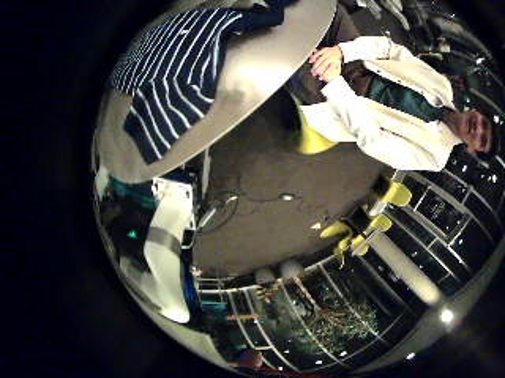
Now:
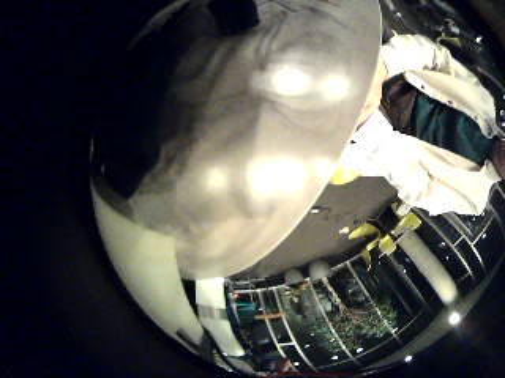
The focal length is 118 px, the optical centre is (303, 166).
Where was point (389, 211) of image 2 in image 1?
[359, 211]
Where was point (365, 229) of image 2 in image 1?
[337, 227]
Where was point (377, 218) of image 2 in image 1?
[349, 217]
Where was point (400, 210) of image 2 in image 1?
[370, 212]
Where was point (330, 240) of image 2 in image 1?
[302, 236]
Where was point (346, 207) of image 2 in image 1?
[318, 199]
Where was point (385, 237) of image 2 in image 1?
[357, 236]
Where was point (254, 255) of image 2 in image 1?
[245, 108]
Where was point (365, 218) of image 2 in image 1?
[337, 216]
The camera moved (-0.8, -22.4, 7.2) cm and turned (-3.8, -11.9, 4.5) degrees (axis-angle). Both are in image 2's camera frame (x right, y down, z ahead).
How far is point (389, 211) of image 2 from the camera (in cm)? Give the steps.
In image 1: (359, 211)
Lens distortion: too large to triangulate
Depth by eye ≈ 229.6 cm
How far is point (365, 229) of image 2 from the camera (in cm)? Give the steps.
In image 1: (337, 227)
Lens distortion: too large to triangulate
Depth by eye ≈ 206.1 cm
